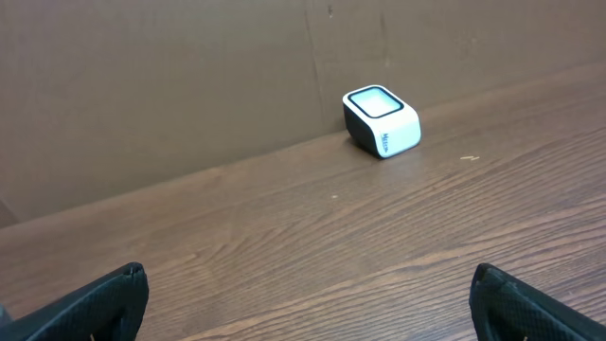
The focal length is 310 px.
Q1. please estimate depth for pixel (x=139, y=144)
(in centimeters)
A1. 59.3 cm.

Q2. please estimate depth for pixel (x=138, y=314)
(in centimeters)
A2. 9.1 cm.

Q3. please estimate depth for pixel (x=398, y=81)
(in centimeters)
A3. 64.0 cm.

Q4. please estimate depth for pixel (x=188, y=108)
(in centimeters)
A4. 58.1 cm.

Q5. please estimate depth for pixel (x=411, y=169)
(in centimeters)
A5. 46.8 cm.

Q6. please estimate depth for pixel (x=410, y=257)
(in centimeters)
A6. 32.0 cm.

